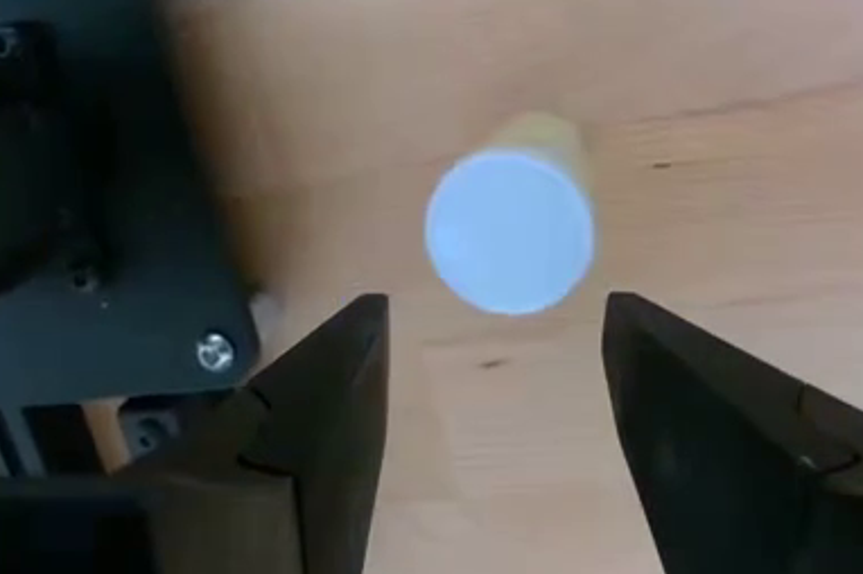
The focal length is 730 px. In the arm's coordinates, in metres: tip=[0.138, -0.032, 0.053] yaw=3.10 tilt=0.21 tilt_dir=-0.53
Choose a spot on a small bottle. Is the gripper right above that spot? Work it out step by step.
Small bottle: pixel (511, 224)
Going straight down, the gripper lands at: (495, 318)
Gap right in the picture ~ 0.002 m
Gap up in the picture ~ 0.016 m
Picture right, in the arm's axes = (cos(yaw), sin(yaw)) = (cos(3.10), sin(3.10)) = (-0.999, 0.042)
Picture up, in the arm's axes = (-sin(yaw), cos(yaw)) = (-0.042, -0.999)
Move = gap right * picture right + gap up * picture up = 0.002 * (-0.999, 0.042) + 0.016 * (-0.042, -0.999) = (-0.003, -0.016) m
Goal = tip + move = (0.138, -0.032) + (-0.003, -0.016) = (0.135, -0.048) m
Distance to move = sqrt((-0.003)**2 + (-0.016)**2) = 0.016 m
Lined up (within 0.02 m)? 0.016 < 0.02, so yes
